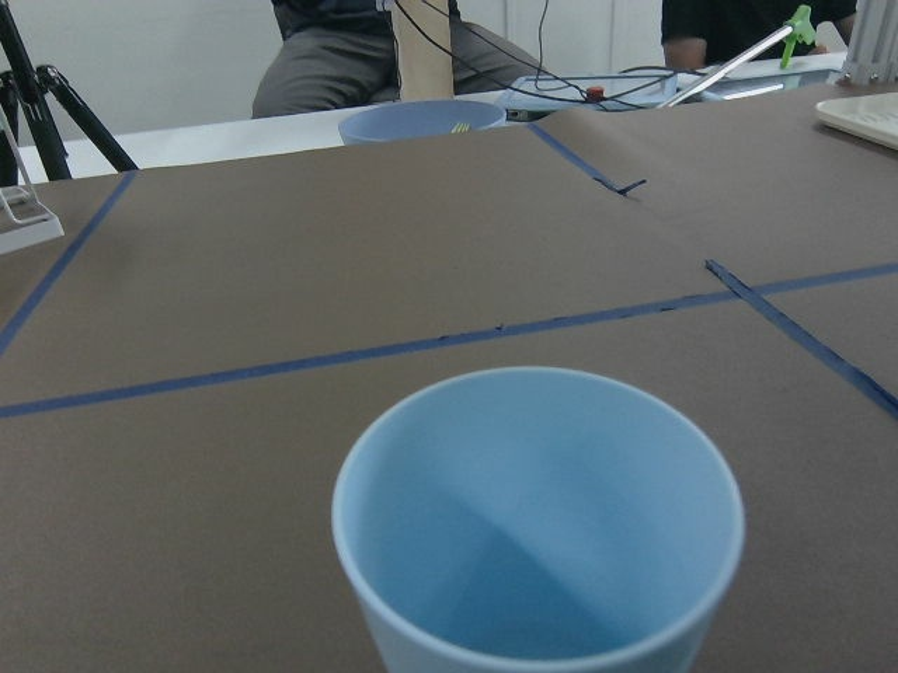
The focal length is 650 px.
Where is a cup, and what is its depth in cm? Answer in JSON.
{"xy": [538, 519], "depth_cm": 17.7}
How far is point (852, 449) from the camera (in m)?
0.247
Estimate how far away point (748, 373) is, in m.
0.293
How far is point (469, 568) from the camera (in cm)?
17.9
